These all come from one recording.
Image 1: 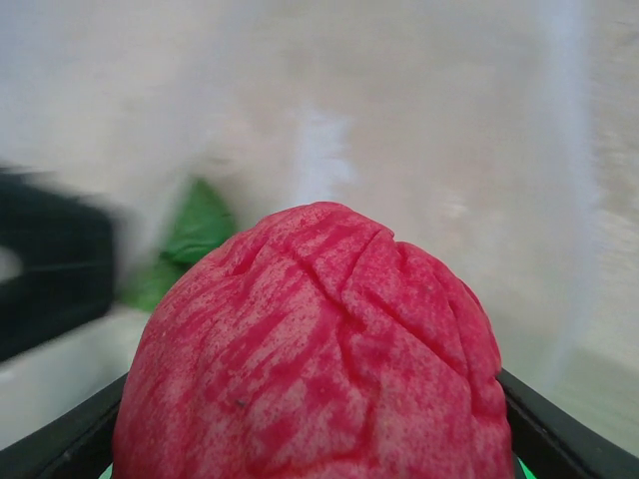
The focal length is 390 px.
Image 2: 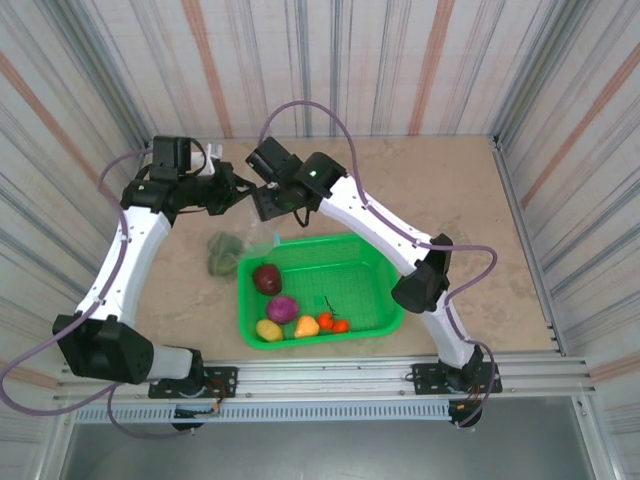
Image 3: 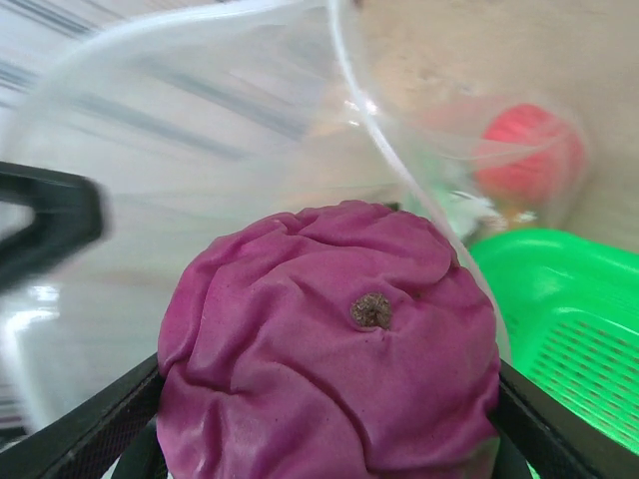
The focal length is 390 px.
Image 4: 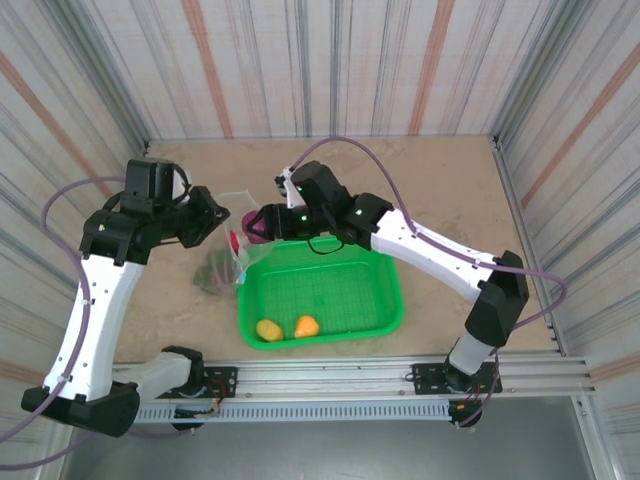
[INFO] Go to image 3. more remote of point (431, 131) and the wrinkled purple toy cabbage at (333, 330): point (431, 131)
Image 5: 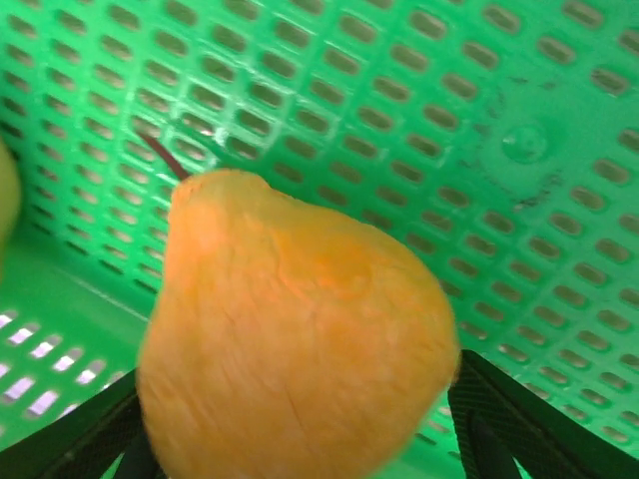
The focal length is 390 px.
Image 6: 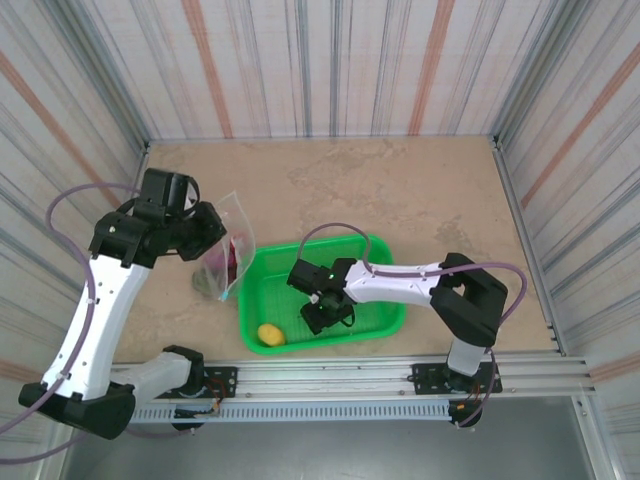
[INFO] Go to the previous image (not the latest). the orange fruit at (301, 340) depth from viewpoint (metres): 0.067
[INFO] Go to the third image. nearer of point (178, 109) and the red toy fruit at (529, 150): red toy fruit at (529, 150)
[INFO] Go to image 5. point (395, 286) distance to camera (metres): 0.071
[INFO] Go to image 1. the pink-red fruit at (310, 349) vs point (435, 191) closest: pink-red fruit at (310, 349)
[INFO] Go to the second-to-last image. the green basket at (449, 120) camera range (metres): 0.080
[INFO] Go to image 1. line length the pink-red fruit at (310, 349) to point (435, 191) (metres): 0.292
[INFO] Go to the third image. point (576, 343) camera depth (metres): 0.276
